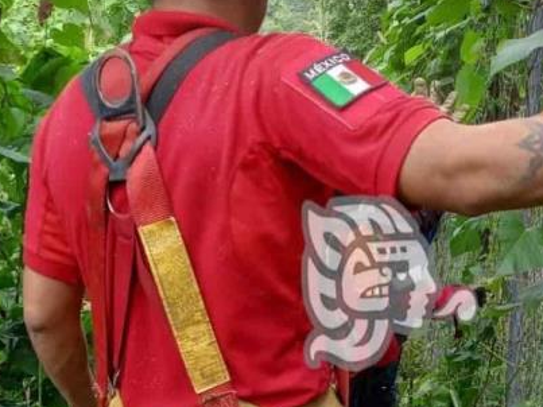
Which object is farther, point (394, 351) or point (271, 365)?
point (394, 351)

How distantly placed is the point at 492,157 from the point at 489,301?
1.96 meters

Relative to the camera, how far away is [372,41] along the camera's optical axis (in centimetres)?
1222

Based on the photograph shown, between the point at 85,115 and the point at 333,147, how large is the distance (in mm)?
431

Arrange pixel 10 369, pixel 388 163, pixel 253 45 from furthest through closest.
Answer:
pixel 10 369, pixel 253 45, pixel 388 163

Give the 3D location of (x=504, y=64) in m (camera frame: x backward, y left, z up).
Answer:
(-1.63, -0.42, 0.25)

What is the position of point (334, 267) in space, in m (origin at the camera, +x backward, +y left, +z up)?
(-1.27, -0.09, -0.09)

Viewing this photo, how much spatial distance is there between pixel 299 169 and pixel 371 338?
36 centimetres

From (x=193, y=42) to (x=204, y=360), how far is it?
1.40ft

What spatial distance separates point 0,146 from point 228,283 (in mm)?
1519

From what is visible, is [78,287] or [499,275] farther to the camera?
[499,275]

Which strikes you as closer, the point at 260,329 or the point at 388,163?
the point at 388,163

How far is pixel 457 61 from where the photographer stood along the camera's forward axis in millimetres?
3098

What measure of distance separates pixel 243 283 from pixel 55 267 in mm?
394

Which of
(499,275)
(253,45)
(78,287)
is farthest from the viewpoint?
(499,275)

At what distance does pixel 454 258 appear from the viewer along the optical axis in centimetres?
288

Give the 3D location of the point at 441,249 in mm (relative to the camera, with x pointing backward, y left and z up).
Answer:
(-3338, -627, -172)

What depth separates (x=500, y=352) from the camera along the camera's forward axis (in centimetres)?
302

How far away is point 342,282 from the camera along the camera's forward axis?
4.20ft

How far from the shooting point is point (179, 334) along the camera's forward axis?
1215mm

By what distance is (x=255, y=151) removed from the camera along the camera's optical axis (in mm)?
1138

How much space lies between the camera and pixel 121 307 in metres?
1.30

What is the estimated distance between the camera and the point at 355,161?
1013 mm
